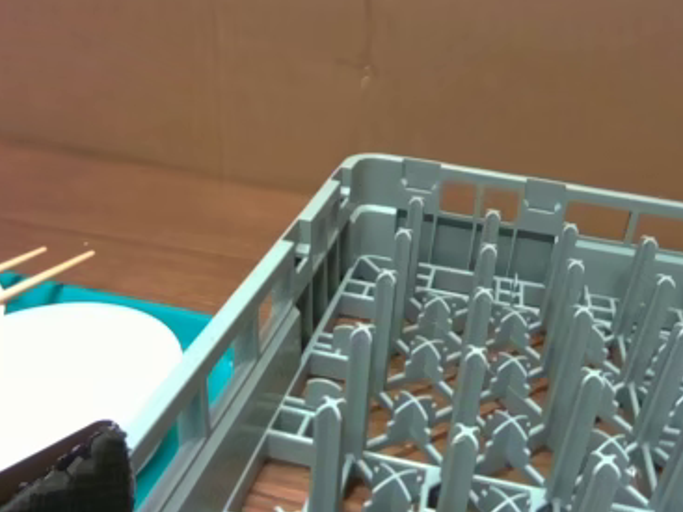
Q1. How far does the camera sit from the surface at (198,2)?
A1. 591 millimeters

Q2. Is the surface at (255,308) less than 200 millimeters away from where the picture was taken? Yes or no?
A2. no

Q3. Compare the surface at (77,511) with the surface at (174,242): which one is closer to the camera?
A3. the surface at (77,511)

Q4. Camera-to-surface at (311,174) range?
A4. 638 millimeters

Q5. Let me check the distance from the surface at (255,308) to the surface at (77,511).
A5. 200 millimeters

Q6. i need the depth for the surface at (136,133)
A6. 675 millimeters

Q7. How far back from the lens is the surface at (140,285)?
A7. 478 millimeters

